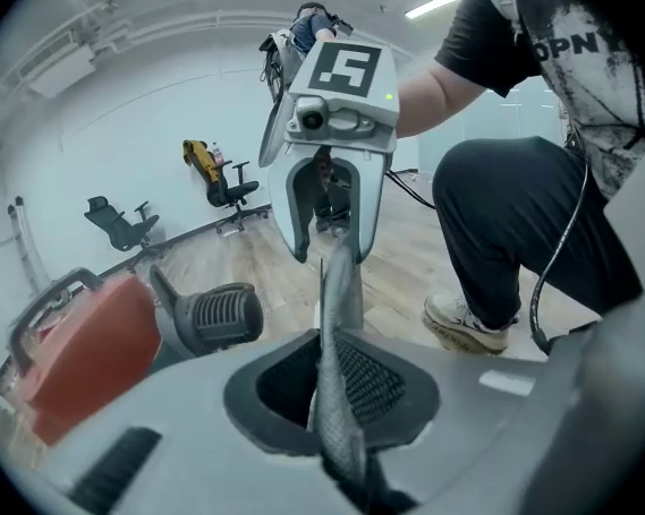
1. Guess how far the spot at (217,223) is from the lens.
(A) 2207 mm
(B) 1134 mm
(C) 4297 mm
A
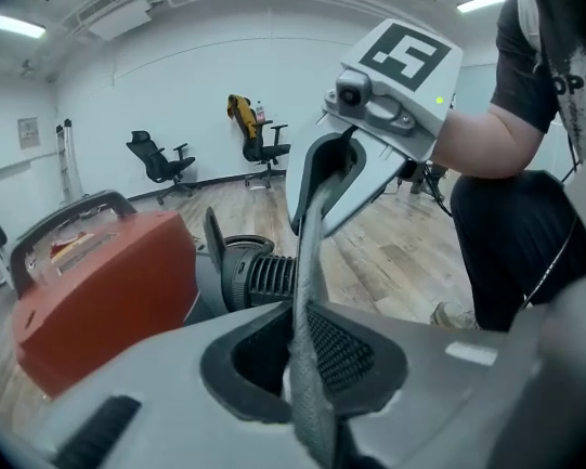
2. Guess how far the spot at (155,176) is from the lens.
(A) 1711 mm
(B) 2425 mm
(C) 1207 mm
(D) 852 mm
A
